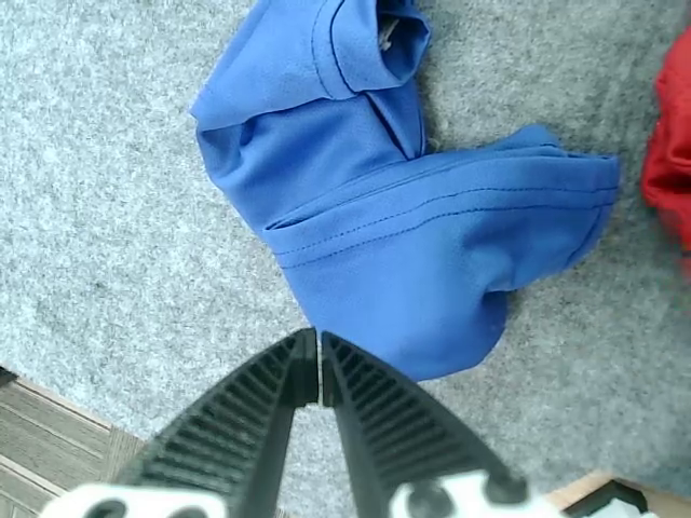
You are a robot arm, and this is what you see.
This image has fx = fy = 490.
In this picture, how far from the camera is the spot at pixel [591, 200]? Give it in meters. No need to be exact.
0.18 meters

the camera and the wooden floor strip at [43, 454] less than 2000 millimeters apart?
Yes

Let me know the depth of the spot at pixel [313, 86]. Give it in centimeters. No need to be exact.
18 centimeters

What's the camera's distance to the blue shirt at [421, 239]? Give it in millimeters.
180 millimeters

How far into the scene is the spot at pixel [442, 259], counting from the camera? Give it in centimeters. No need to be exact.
18 centimeters

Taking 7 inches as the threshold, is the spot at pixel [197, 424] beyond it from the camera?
No

